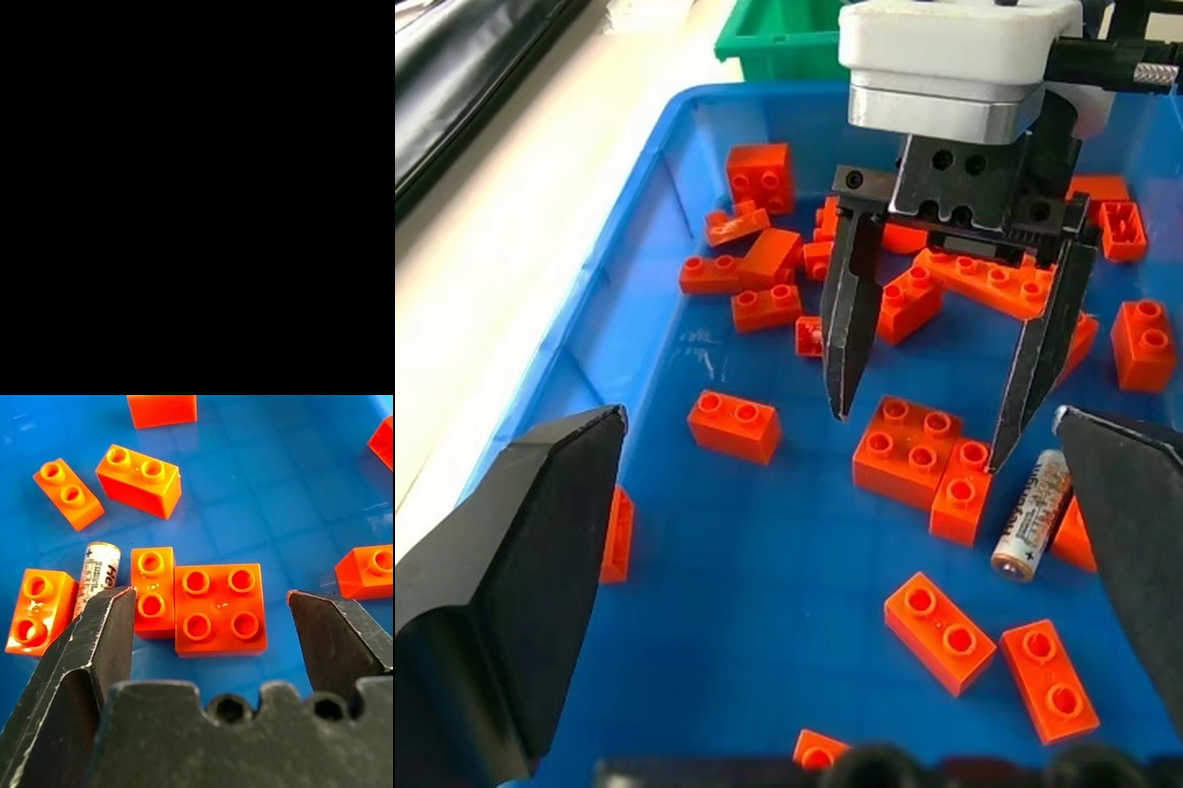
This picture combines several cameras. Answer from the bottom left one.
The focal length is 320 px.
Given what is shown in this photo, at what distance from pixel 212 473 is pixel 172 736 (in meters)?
0.126

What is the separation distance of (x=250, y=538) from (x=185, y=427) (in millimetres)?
68

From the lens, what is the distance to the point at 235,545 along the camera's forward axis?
5.40 inches

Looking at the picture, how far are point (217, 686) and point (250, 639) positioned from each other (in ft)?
0.079

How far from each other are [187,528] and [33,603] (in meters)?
0.068

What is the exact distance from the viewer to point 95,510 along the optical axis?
0.454ft

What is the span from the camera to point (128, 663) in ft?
0.311

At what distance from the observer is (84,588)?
11.9cm

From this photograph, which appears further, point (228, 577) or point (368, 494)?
point (368, 494)

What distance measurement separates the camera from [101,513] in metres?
0.143

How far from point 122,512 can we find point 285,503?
73 millimetres

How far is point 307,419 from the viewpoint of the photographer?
157 millimetres

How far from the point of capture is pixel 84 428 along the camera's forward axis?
0.522 feet

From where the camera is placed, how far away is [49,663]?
6.3 centimetres

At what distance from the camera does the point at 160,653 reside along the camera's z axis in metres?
0.124

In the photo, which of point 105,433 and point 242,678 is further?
point 105,433

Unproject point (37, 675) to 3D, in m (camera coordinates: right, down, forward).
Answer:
(-0.030, 0.016, 0.061)

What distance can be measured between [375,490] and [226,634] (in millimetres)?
100

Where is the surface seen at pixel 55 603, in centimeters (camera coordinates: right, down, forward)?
(-4.9, 0.4, 11.2)

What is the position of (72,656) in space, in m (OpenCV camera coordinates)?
(-0.025, 0.013, 0.063)

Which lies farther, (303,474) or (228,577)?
(303,474)
